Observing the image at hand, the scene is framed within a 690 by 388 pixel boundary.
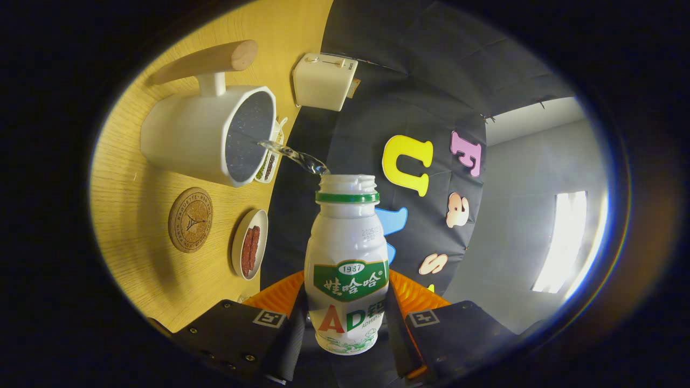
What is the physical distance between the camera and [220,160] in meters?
0.070

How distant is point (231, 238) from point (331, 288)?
27.8 centimetres

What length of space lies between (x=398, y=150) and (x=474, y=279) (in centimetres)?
122.0

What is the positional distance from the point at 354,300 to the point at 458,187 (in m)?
1.070

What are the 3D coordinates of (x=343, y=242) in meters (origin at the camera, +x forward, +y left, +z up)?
(0.096, 0.003, -0.027)

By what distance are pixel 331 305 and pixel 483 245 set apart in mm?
1399

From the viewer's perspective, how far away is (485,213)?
1042 mm

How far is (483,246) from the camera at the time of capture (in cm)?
99.9

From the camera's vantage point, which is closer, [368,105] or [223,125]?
[223,125]

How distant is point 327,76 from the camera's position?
319mm

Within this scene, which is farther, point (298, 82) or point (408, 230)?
point (408, 230)

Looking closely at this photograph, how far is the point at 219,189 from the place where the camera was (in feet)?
0.685

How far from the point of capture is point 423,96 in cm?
80.3

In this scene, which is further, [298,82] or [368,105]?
[368,105]

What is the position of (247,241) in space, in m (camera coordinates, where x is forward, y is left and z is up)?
(0.310, 0.207, -0.096)

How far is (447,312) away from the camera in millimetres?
62

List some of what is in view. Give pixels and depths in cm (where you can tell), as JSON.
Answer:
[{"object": "white cup", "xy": [194, 134]}, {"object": "wooden table", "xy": [140, 248]}, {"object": "small white bottle", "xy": [346, 253], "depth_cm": 9.4}, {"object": "small white dish", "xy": [249, 243], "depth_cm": 32.9}, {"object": "thin clear stream", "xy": [294, 156]}, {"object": "white toaster", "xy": [323, 81], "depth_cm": 33.7}]

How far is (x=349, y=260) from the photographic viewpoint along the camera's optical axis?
3.66 inches
